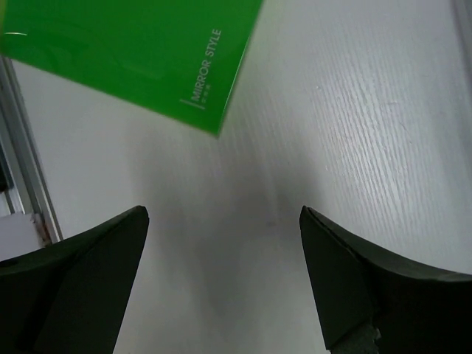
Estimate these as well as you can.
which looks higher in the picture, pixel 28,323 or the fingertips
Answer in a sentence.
The fingertips are higher in the picture.
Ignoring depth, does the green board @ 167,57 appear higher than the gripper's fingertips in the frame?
Yes.
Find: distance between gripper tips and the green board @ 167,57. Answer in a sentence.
It's 5.5 inches.
